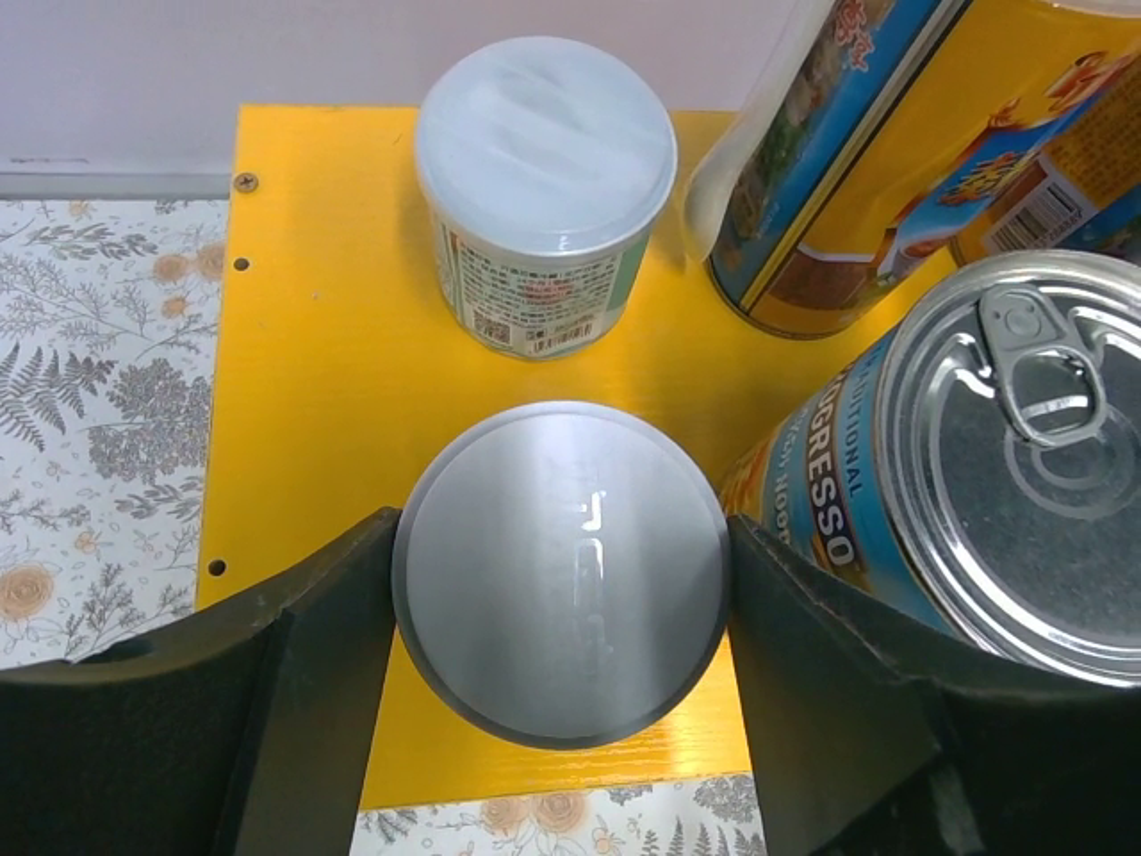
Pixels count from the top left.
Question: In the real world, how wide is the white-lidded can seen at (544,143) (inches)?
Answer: 2.5 in wide.

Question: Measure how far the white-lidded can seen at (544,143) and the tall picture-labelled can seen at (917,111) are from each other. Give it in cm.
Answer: That's roughly 8.6 cm.

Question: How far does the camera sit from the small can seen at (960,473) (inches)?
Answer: Close to 4.7 in.

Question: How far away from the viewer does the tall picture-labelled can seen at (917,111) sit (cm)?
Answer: About 14.8 cm from the camera.

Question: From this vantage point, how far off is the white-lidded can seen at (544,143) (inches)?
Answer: Somewhere near 6.9 in.

